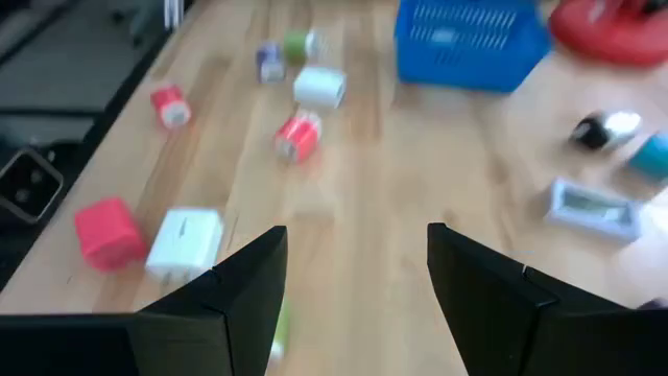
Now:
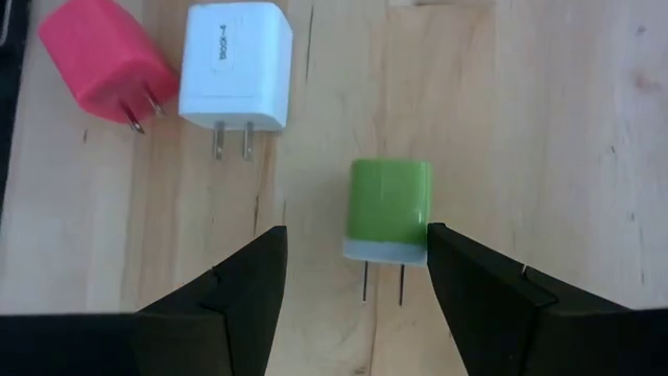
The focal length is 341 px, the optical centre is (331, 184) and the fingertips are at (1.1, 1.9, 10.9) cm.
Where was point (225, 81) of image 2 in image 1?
[180, 247]
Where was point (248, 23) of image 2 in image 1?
[199, 219]
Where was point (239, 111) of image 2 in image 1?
[183, 263]
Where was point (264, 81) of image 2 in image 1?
[201, 249]
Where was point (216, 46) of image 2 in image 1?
[178, 229]
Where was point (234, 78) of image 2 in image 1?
[185, 246]
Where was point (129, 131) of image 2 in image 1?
[104, 277]
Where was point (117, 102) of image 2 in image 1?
[107, 256]
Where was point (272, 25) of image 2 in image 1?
[212, 221]
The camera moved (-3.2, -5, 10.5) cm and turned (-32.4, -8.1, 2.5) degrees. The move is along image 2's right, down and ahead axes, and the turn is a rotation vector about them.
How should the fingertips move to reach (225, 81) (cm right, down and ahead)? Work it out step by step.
Same point in image 1: (180, 247)
Lens distortion: small
Corrected for the turn = (180, 247) rotated by (32.4, 8.1, -2.5) degrees = (228, 54)
Shift in y = 54 - 81 = -27 px
Pixels from centre = 54 - 184 = -130 px
Depth = (focal length * move down - pixels from centre * move ahead) / shift = (341 * (-5) - (-130) * 10.5) / (-27) = (-1705 - (-1365)) / (-27) = -340 / (-27) = 12.6 cm
Right of the camera = (x - centre x) * depth / focal length = (225 - 331) * 12.6 / 341 = -3.9 cm
Down from the camera = (y - centre y) * depth / focal length = (81 - 184) * 12.6 / 341 = -3.8 cm
From the fingertips = (right, down, depth) - fingertips = (-3.9, -3.8, 12.6) - (1.1, 1.9, 10.9) = (-5.0, -5.7, 1.7) cm
Between the fingers? no
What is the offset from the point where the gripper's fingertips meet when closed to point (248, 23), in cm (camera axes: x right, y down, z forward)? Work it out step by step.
Same point in image 1: (199, 219)
Lens distortion: small
Corrected for the turn = (199, 219) rotated by (32.4, 8.1, -2.5) degrees = (240, 22)
Shift in x = 240 - 248 = -8 px, too small to triangulate
Depth ~ 13.7 cm
Right of the camera = (x - centre x) * depth / focal length = (248 - 331) * 13.7 / 341 = -3.3 cm
Down from the camera = (y - centre y) * depth / focal length = (23 - 184) * 13.7 / 341 = -6.5 cm
From the fingertips = (right, down, depth) - fingertips = (-3.3, -6.5, 13.7) - (1.1, 1.9, 10.9) = (-4.4, -8.4, 2.8) cm
Between the fingers? no
